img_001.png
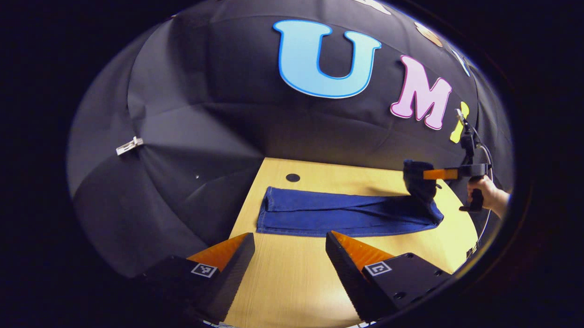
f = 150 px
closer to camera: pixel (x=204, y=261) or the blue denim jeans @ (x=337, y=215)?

pixel (x=204, y=261)

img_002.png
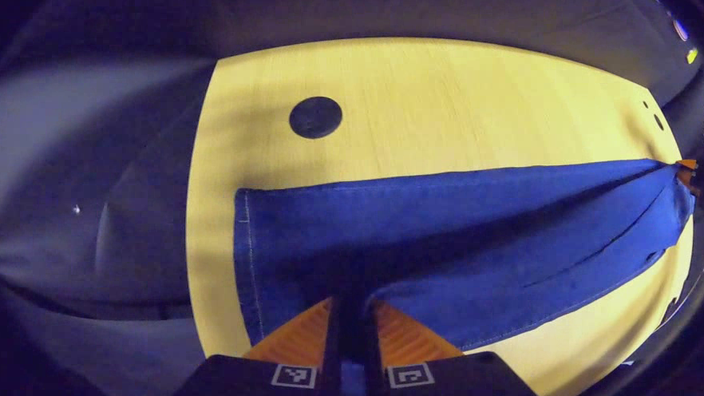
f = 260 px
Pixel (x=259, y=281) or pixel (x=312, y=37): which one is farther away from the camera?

pixel (x=312, y=37)

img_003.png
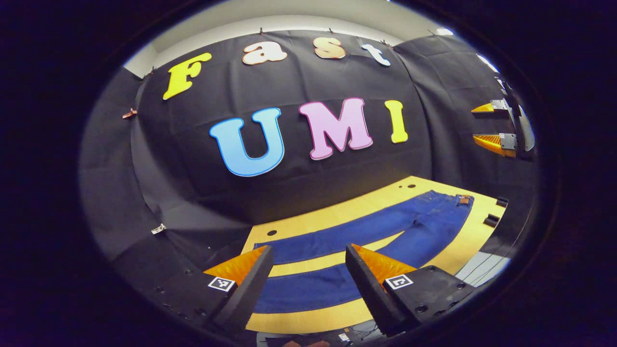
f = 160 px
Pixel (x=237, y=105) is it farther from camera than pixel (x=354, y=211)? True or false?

False

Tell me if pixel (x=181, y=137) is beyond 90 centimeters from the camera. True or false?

False

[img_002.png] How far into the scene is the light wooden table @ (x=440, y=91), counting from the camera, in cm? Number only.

24.9

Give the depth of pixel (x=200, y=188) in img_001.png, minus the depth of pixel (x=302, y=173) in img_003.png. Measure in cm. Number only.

-13.9

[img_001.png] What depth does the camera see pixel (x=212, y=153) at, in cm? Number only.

51.7

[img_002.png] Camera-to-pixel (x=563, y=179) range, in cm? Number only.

21.1

